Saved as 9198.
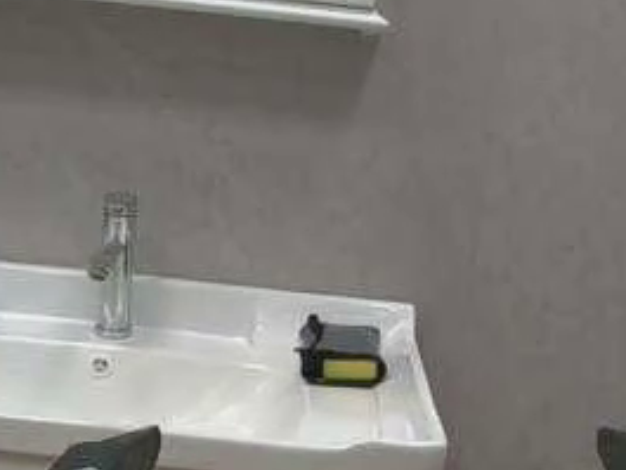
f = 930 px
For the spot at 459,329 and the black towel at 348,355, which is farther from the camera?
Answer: the spot at 459,329
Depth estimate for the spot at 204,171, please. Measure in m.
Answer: It's 1.26 metres away.
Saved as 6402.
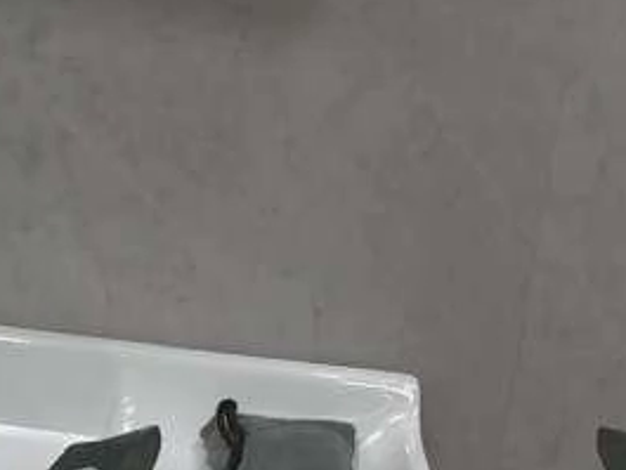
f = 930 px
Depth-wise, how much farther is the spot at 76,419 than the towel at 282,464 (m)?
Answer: Looks like 0.10 metres.
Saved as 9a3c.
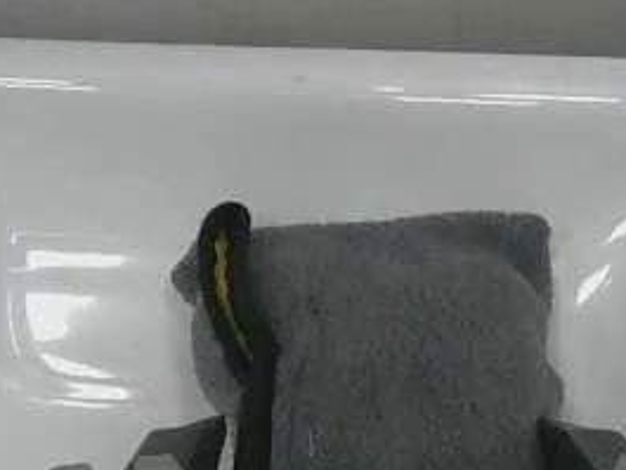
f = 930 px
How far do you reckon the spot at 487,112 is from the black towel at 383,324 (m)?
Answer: approx 0.08 metres
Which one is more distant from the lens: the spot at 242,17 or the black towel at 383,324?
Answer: The spot at 242,17 is the farther one.
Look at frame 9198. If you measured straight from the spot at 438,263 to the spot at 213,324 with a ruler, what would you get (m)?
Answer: That's roughly 0.32 metres.
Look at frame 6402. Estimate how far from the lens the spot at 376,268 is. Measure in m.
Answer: That's 0.69 metres.
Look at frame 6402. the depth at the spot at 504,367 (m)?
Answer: 0.71 metres or so.
